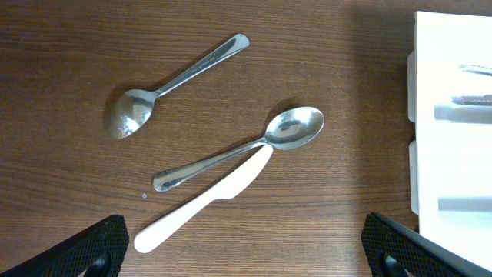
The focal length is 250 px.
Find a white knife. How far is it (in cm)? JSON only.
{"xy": [156, 233], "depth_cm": 25.9}
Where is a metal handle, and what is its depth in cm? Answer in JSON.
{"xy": [236, 45], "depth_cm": 28.7}
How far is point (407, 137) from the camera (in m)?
0.29
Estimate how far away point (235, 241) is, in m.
0.26
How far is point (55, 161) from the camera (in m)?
0.26
